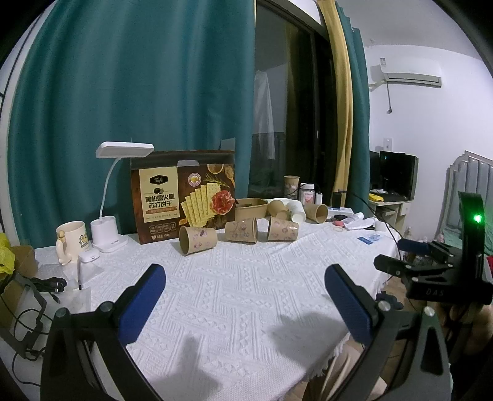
Of the two ends of the x-interval covering the white desk lamp at (107, 240) and the brown paper cup at (194, 238), which, left or right, is set by the white desk lamp at (107, 240)? left
If this photo were rotated 180 degrees, which side would the white desk lamp at (107, 240) be on, left or right? right
